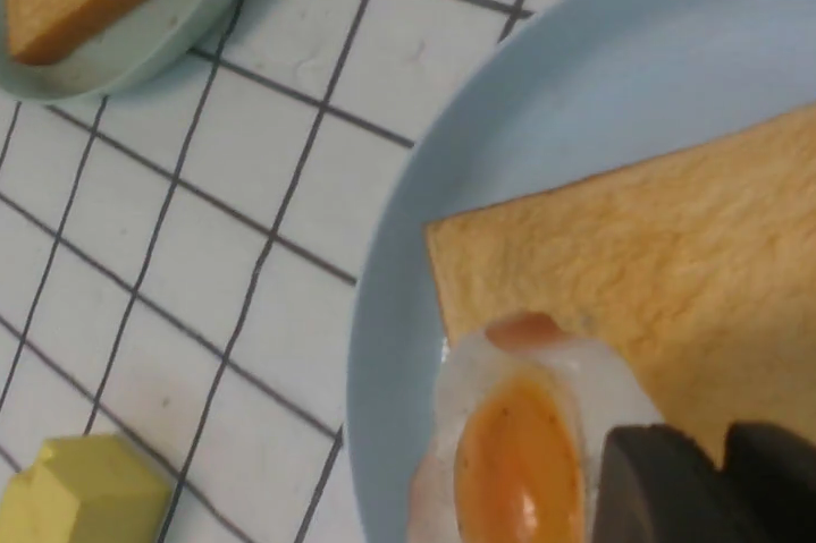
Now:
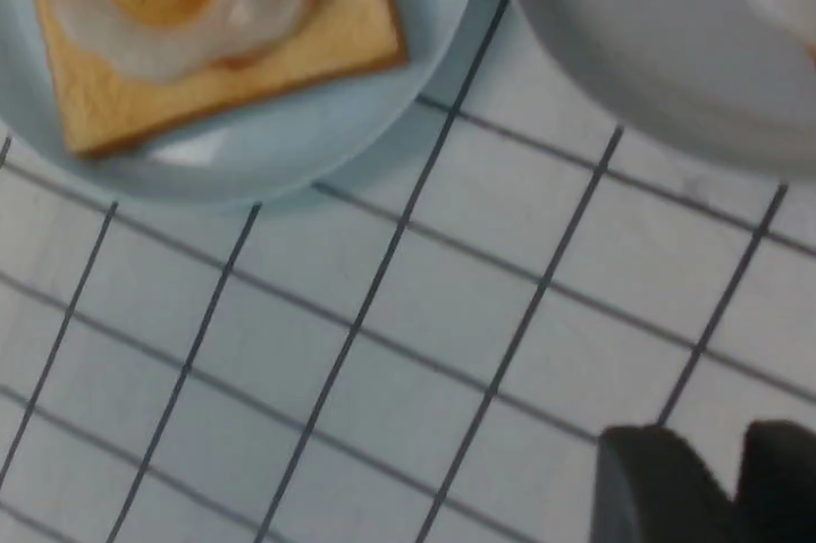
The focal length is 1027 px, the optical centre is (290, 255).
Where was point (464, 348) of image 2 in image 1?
out of view
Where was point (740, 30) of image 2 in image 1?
out of view
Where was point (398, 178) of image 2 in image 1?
out of view
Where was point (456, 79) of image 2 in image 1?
out of view
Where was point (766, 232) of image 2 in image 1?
out of view
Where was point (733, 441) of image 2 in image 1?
out of view
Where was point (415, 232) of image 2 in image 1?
out of view
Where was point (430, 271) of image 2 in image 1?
out of view
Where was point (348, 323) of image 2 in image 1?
out of view
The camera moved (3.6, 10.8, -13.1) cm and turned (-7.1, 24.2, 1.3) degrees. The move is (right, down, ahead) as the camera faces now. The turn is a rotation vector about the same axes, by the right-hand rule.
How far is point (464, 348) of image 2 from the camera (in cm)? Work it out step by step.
In image 1: out of view, so can't triangulate
Depth by eye ≈ 33.0 cm
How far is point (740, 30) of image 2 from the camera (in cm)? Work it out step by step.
In image 1: out of view, so can't triangulate
Depth by eye ≈ 30.0 cm
